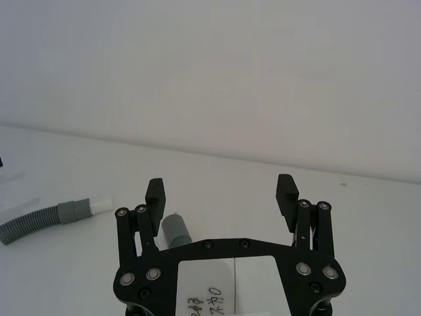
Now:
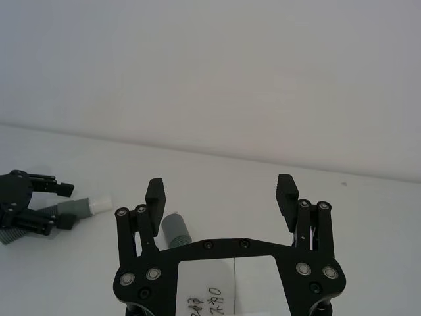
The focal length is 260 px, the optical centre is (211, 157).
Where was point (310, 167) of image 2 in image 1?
[310, 167]
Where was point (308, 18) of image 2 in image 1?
[308, 18]
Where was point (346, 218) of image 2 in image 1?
[347, 218]
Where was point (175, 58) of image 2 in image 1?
[175, 59]
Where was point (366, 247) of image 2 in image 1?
[366, 248]
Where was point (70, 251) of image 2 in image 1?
[70, 251]
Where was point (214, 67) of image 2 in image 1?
[214, 67]
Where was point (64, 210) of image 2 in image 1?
[64, 210]
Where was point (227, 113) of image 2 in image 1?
[227, 114]
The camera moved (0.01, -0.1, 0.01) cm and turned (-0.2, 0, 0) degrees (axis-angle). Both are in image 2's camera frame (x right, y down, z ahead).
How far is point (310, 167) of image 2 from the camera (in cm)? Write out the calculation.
Match in image 1: (310, 167)
Lens distortion: small
Corrected for the turn = (310, 167) rotated by (0.2, 0, 0) degrees = (310, 166)
Disparity in y = 166 - 167 = -1 px, too small to triangulate
Estimated depth: about 45.7 cm
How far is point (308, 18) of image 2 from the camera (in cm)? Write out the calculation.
Match in image 1: (308, 18)
Lens distortion: small
Corrected for the turn = (308, 18) rotated by (0.2, 0, 0) degrees = (308, 17)
Disparity in y = 17 - 18 = -1 px, too small to triangulate
Estimated depth: about 34.6 cm
